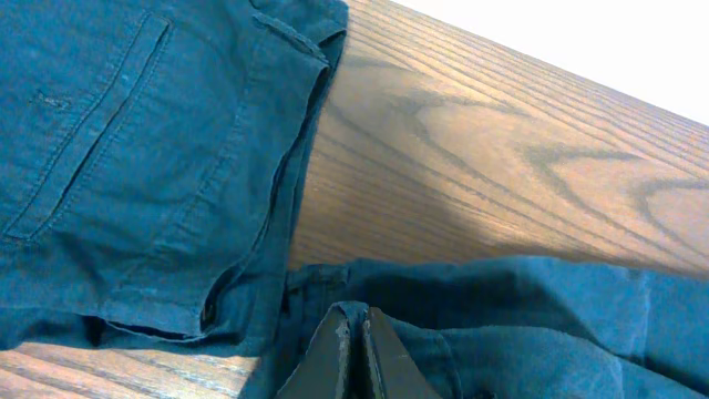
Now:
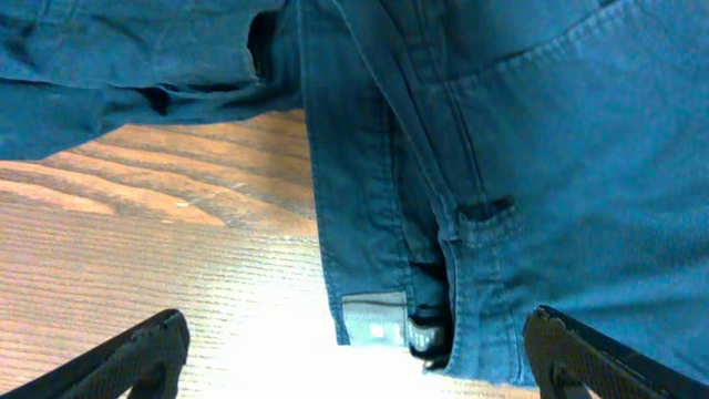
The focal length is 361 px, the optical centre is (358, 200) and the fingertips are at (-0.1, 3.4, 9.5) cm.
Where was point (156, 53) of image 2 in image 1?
[109, 299]
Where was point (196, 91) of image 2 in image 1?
[138, 332]
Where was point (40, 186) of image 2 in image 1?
out of view
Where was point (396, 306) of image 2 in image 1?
out of view
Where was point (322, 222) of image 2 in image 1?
out of view
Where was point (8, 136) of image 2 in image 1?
out of view
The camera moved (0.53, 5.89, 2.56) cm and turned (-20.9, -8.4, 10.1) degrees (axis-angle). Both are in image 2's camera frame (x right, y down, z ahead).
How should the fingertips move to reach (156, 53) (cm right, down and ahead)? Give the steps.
Match in image 1: (109, 299)
Lens distortion: small
Without the rotation = (109, 299) rotated by (20.9, 8.4, -10.1) degrees = (197, 195)
Parallax in y = 195 − 53 = 142 px
Pixels from centre = 195 − 200 = -5 px
Depth = (focal length × move down − pixels from centre × move ahead) ÷ parallax = (361 × 5.89 − (-5) × 2.56) ÷ 142 = (2126.29 − (-12.8)) ÷ 142 = 2139.09 ÷ 142 = 15.1 cm
Right of the camera = (x − centre x) × depth ÷ focal length = (156 − 358) × 15.1 ÷ 361 = -8.4 cm
Down from the camera = (y − centre y) × depth ÷ focal length = (53 − 200) × 15.1 ÷ 361 = -6.1 cm
From the fingertips = (right, down, depth) − fingertips = (-8.4, -6.1, 15.1) − (-0.1, 3.4, 9.5) = (-8.3, -9.5, 5.6) cm
Between the fingers? no
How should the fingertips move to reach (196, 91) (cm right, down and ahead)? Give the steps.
Match in image 1: (138, 332)
Lens distortion: small
Without the rotation = (138, 332) rotated by (20.9, 8.4, -10.1) degrees = (229, 218)
Parallax in y = 218 − 91 = 127 px
Pixels from centre = 218 − 200 = 18 px
Depth = (focal length × move down − pixels from centre × move ahead) ÷ parallax = (361 × 5.89 − 18 × 2.56) ÷ 127 = (2126.29 − 46.08) ÷ 127 = 2080.21 ÷ 127 = 16.4 cm
Right of the camera = (x − centre x) × depth ÷ focal length = (196 − 358) × 16.4 ÷ 361 = -7.4 cm
Down from the camera = (y − centre y) × depth ÷ focal length = (91 − 200) × 16.4 ÷ 361 = -5.0 cm
From the fingertips = (right, down, depth) − fingertips = (-7.4, -5.0, 16.4) − (-0.1, 3.4, 9.5) = (-7.3, -8.4, 6.9) cm
Between the fingers? no
